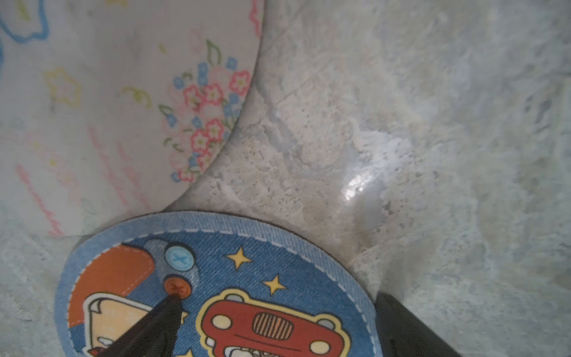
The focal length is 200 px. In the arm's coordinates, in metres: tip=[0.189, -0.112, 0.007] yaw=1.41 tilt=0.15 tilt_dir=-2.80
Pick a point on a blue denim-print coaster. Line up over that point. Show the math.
Blue denim-print coaster: at (247, 278)
Going straight down, the gripper lands at: (280, 299)
Error right in the picture: about -0.014 m
Error up in the picture: about 0.018 m
Picture right, in the arm's axes = (cos(yaw), sin(yaw)) = (cos(1.41), sin(1.41)) = (0.160, 0.987)
Picture up, in the arm's axes = (-sin(yaw), cos(yaw)) = (-0.987, 0.160)
Move = error right * picture right + error up * picture up = -0.014 * (0.160, 0.987) + 0.018 * (-0.987, 0.160) = (-0.020, -0.011) m
Target = tip + move = (0.189, -0.112) + (-0.020, -0.011) = (0.169, -0.123) m
Length of the move = sqrt((-0.020)^2 + (-0.011)^2) = 0.023 m
Lined up already (within 0.02 m)? 0.023 >= 0.02, so no
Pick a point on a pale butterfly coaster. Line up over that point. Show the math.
Pale butterfly coaster: at (108, 108)
Going straight down, the gripper lands at: (280, 299)
Error right in the picture: about -0.060 m
Error up in the picture: about 0.079 m
Picture right, in the arm's axes = (cos(yaw), sin(yaw)) = (cos(1.41), sin(1.41)) = (0.160, 0.987)
Picture up, in the arm's axes = (-sin(yaw), cos(yaw)) = (-0.987, 0.160)
Move = error right * picture right + error up * picture up = -0.060 * (0.160, 0.987) + 0.079 * (-0.987, 0.160) = (-0.088, -0.047) m
Target = tip + move = (0.189, -0.112) + (-0.088, -0.047) = (0.101, -0.159) m
Length of the move = sqrt((-0.088)^2 + (-0.047)^2) = 0.100 m
Lined up already (within 0.02 m)? 0.100 >= 0.02, so no
